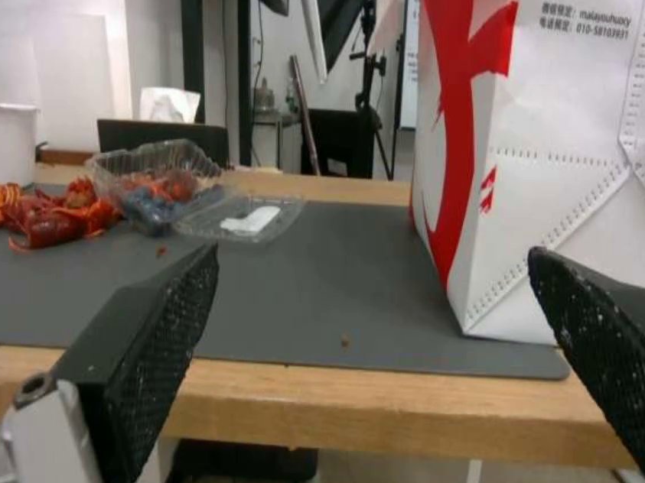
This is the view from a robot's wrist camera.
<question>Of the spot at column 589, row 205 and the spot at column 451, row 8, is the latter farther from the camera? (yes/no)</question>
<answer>Yes.</answer>
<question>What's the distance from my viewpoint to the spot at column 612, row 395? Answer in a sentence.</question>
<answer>The distance from the camera to the spot at column 612, row 395 comes out to 7.9 centimeters.</answer>
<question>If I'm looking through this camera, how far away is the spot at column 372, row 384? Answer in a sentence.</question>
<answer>In this image, the depth of the spot at column 372, row 384 is roughly 21.1 centimeters.</answer>
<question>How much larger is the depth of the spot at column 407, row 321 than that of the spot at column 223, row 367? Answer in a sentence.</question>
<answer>The spot at column 407, row 321 is farther from the camera than the spot at column 223, row 367 by 4.6 centimeters.</answer>
